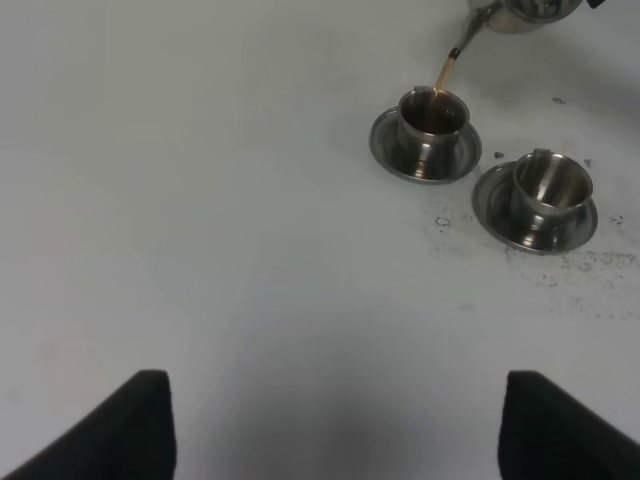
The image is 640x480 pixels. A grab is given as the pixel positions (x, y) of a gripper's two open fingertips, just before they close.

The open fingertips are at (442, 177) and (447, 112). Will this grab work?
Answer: Yes

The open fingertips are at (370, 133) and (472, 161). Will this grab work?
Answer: Yes

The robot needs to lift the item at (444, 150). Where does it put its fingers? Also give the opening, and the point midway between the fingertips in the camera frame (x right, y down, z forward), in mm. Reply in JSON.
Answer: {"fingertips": [[373, 132], [472, 155]], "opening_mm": 84, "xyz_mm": [81, -84, 509]}

